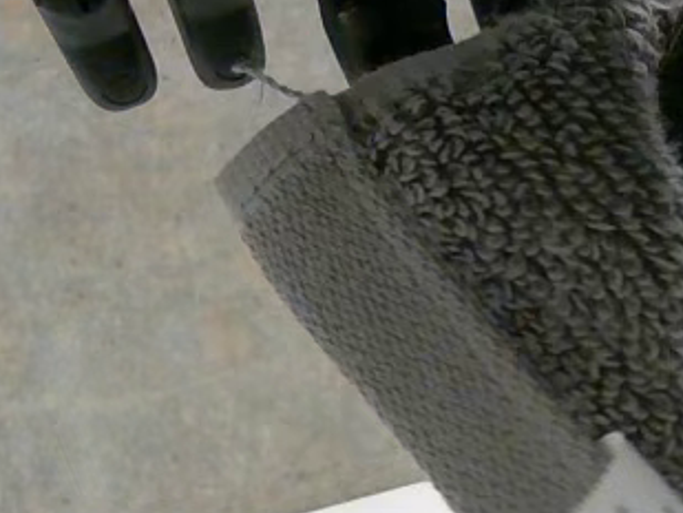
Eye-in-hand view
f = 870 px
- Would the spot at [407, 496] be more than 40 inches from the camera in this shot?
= no
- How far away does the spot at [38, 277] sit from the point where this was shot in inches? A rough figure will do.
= 26
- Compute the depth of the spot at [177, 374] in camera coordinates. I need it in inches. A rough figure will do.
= 27
